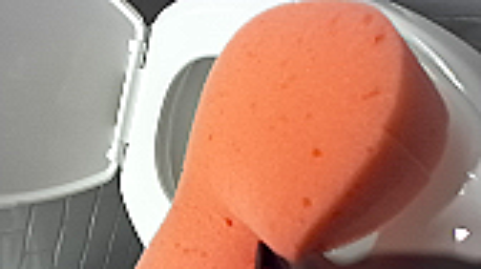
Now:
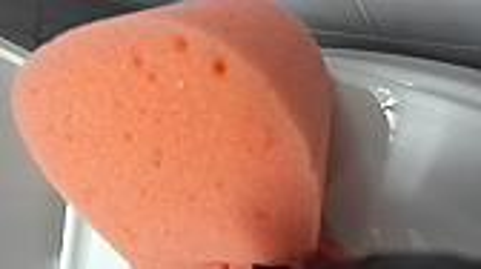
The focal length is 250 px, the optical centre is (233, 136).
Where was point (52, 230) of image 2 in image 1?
[119, 105]
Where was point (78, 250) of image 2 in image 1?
[133, 117]
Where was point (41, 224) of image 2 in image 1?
[113, 99]
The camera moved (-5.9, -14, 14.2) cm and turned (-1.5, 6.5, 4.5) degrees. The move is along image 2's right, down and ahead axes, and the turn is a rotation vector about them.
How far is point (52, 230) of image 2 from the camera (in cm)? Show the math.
Same point in image 1: (119, 105)
Lens distortion: small
Without the rotation = (119, 105) rotated by (1.5, -6.5, -4.5) degrees = (80, 107)
Disparity in y = 107 - 230 = -123 px
Pixels from centre = 107 - 136 = -29 px
Depth = (focal length · move down - pixels from centre · move ahead) / disparity = (250 · (-14) - (-29) · 14.2) / (-123) = (-3500 - (-411.8)) / (-123) = -3088.2 / (-123) = 25.1 cm
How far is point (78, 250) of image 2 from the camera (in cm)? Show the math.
Same point in image 1: (133, 117)
Lens distortion: small
Without the rotation = (133, 117) rotated by (1.5, -6.5, -4.5) degrees = (97, 119)
Disparity in y = 119 - 250 = -131 px
Pixels from centre = 119 - 136 = -17 px
Depth = (focal length · move down - pixels from centre · move ahead) / disparity = (250 · (-14) - (-17) · 14.2) / (-131) = (-3500 - (-241.4)) / (-131) = -3258.6 / (-131) = 24.9 cm
